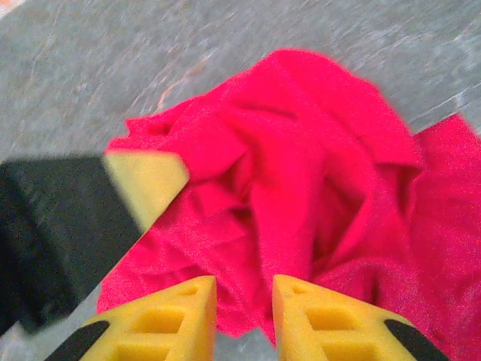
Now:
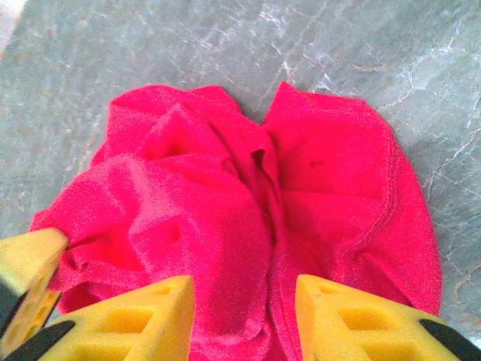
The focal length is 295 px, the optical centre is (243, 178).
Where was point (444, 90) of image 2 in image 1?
out of view
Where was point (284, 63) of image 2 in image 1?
[457, 95]
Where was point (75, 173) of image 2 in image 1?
[158, 93]
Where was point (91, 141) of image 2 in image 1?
[192, 71]
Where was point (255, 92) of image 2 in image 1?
[410, 108]
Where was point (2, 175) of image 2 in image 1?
[64, 57]
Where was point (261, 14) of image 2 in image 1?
[455, 39]
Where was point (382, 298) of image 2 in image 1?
on the gripper
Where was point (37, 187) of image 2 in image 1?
[103, 87]
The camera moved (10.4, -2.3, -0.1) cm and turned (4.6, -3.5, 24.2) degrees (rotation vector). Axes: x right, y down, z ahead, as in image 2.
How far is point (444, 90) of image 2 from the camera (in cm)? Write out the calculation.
In image 1: out of view, so can't triangulate
Depth by eye ≈ 16.2 cm
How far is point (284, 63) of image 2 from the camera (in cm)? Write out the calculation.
In image 1: (457, 95)
Lens distortion: small
Without the rotation = (457, 95) rotated by (-4.6, 3.5, -24.2) degrees = (428, 32)
Shift in x = 428 - 284 = 144 px
Pixels from centre = 428 - 243 = 185 px
Depth = (focal length × move right - pixels from centre × move ahead) / shift = (295 × 10.4 - 185 × (-0.1)) / 144 = (3068 - (-18.5)) / 144 = 3086.5 / 144 = 21.4 cm
